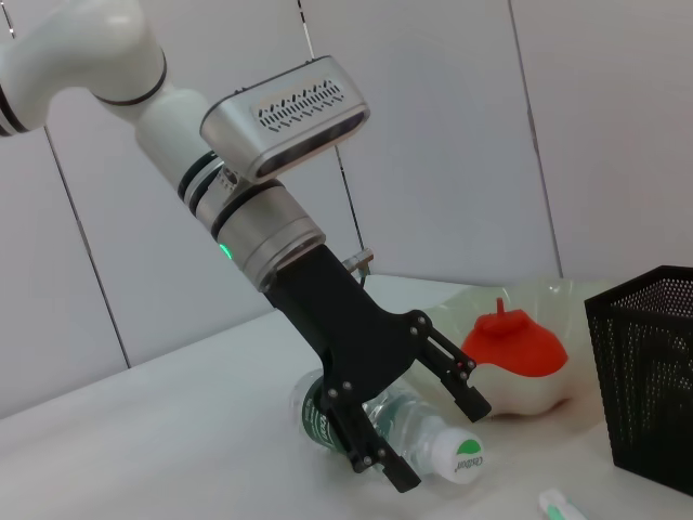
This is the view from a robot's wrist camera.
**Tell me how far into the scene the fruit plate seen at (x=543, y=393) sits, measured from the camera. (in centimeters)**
The fruit plate seen at (x=543, y=393) sits about 46.6 cm away.

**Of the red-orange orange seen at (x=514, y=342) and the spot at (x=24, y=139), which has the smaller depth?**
The red-orange orange seen at (x=514, y=342), by the look of it.

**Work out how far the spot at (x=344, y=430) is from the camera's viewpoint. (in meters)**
It's roughly 0.365 m from the lens.

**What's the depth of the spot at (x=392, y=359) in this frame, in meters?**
0.379 m from the camera.

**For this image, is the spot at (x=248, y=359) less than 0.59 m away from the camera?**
no

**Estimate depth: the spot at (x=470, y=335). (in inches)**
21.1 in or so.

